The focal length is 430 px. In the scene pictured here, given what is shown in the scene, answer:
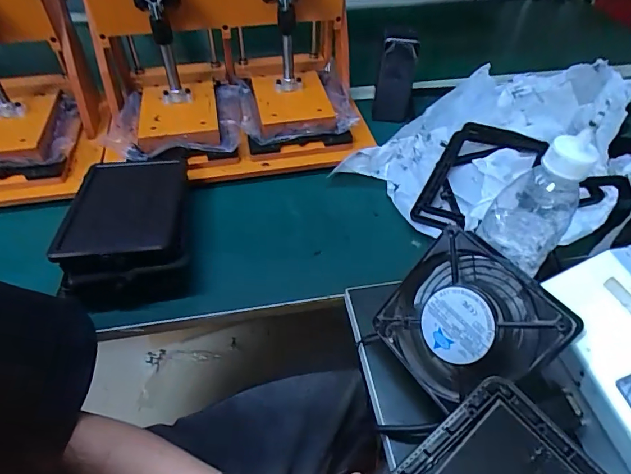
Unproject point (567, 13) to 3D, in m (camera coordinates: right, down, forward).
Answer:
(0.728, -0.646, 1.231)

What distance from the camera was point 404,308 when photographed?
1.252ft

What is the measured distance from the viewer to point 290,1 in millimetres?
550

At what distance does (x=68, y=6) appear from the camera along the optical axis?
1.952 ft

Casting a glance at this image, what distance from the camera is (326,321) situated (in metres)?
1.214

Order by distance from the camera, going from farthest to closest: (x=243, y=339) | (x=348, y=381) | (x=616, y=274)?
(x=243, y=339)
(x=348, y=381)
(x=616, y=274)

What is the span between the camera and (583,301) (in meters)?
0.323

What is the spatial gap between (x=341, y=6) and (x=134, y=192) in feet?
1.346

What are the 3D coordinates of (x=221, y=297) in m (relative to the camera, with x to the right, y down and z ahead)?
(-0.102, 0.066, 0.463)

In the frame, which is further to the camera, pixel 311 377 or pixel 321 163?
pixel 321 163

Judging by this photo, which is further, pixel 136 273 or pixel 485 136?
pixel 485 136

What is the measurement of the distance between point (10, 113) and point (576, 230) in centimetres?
71.1

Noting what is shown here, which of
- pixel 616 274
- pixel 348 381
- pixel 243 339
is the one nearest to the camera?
pixel 616 274

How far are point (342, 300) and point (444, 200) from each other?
0.637 feet

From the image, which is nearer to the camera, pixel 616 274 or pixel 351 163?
pixel 616 274

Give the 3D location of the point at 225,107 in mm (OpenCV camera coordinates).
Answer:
(-130, -188, 618)

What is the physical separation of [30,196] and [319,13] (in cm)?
45.3

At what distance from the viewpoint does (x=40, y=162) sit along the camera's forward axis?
540mm

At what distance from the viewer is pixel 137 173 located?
53.5 centimetres

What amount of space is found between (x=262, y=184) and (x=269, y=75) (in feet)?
0.624

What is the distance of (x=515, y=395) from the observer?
19.4cm

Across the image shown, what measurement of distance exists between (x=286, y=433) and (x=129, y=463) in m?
0.192

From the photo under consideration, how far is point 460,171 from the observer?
0.570 m
